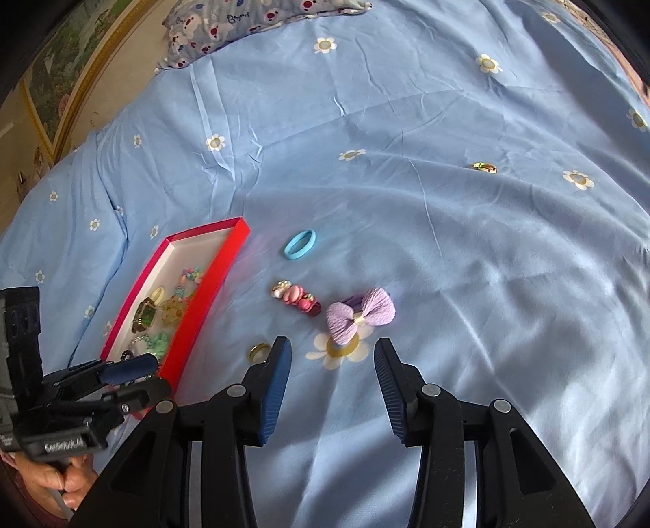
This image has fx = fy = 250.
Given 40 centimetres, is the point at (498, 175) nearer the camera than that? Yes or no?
Yes
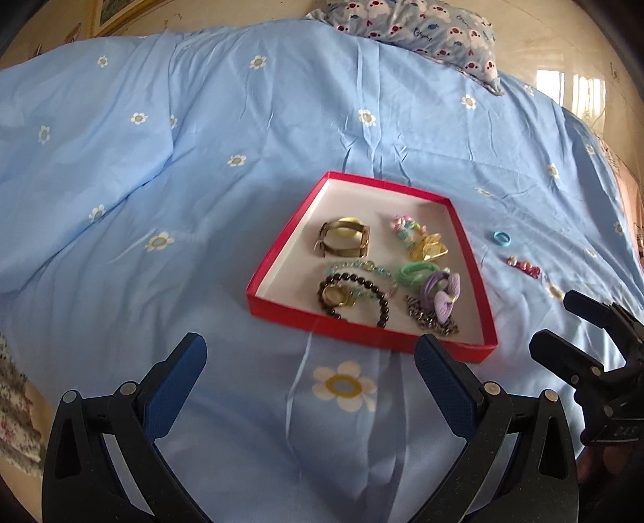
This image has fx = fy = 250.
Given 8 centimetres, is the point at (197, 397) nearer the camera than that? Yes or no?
No
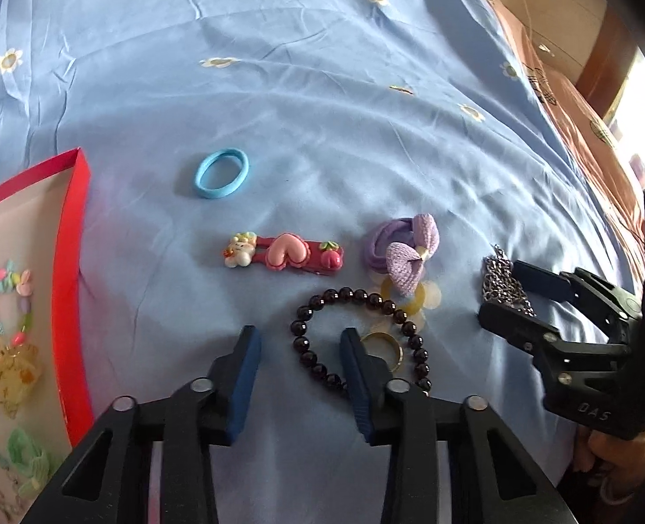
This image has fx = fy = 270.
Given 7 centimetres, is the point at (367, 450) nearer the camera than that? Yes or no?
No
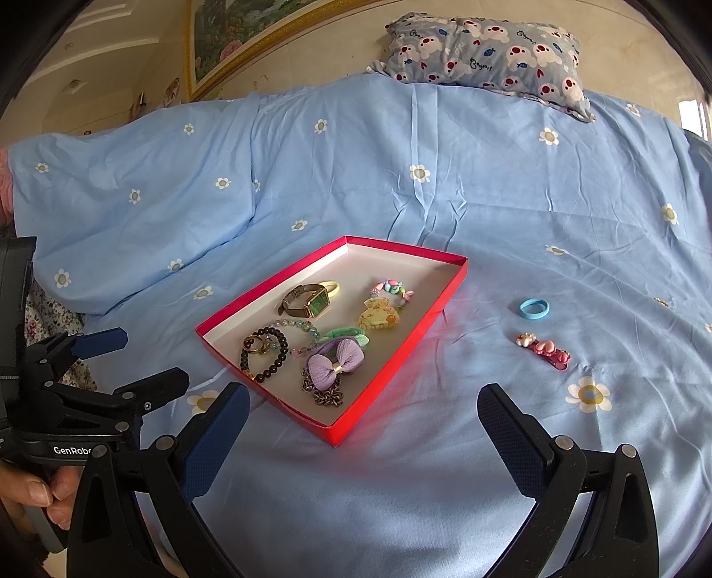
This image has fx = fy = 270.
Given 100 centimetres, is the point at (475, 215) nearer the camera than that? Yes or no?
Yes
